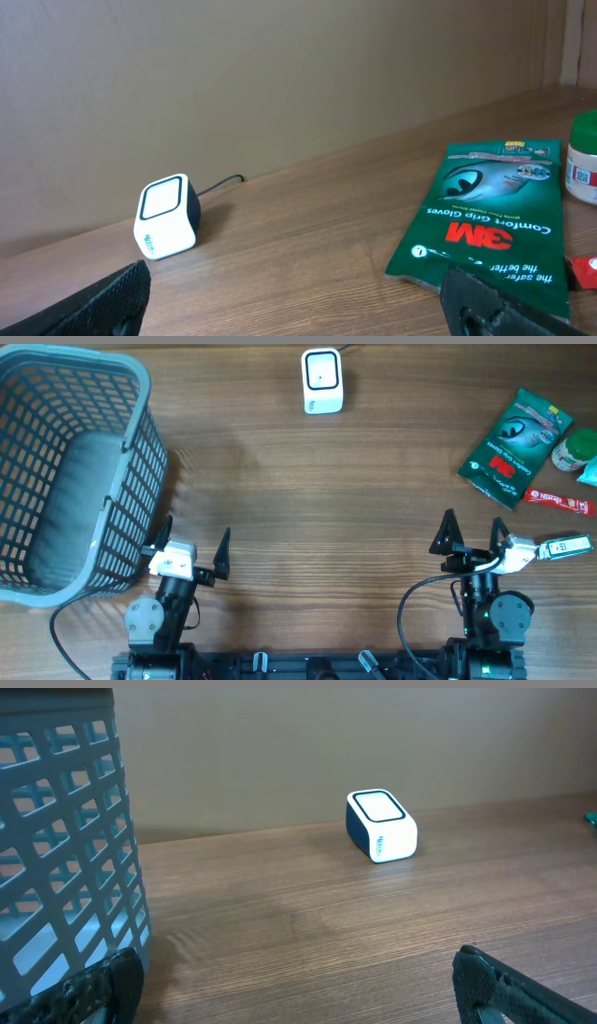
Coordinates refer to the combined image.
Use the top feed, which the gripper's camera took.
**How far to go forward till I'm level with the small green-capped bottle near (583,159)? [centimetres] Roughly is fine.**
Roughly 21 cm.

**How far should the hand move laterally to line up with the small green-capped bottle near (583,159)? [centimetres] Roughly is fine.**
29 cm to the right.

